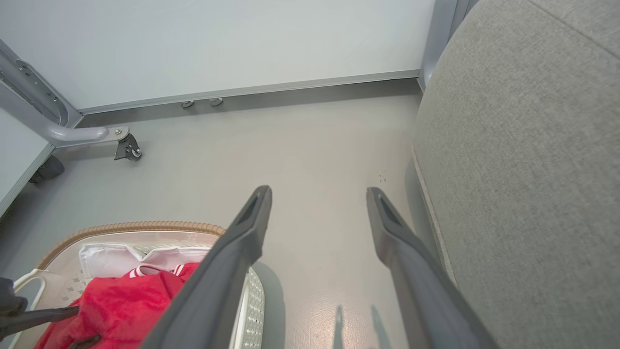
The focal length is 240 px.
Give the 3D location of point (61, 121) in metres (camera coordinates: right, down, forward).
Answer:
(-0.683, -0.142, 0.620)

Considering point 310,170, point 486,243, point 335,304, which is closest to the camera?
point 486,243

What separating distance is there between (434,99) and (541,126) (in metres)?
0.148

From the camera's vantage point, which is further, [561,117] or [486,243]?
[486,243]

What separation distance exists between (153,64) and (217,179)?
0.311 m

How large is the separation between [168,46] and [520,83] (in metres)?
0.615

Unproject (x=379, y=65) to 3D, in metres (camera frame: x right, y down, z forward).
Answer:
(0.159, -0.246, 0.538)

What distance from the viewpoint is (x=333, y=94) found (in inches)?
25.62

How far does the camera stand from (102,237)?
12.41 inches

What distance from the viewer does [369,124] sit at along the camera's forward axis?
565mm

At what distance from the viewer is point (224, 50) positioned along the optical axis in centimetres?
51.7

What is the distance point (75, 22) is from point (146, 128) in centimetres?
28.6

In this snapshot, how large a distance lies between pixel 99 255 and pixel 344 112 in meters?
0.545

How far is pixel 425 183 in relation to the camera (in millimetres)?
314

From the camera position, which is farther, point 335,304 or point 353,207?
point 353,207

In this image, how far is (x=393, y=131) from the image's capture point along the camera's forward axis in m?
0.542

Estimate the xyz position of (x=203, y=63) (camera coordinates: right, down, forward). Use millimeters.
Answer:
(-244, -253, 540)

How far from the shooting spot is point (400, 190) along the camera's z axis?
0.451 meters

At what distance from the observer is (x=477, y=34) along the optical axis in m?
0.211

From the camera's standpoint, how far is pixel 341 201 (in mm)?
456

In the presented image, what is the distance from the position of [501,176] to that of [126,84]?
76.4 cm

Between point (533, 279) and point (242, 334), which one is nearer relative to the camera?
point (533, 279)

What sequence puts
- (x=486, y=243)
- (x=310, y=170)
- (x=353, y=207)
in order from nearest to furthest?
1. (x=486, y=243)
2. (x=353, y=207)
3. (x=310, y=170)
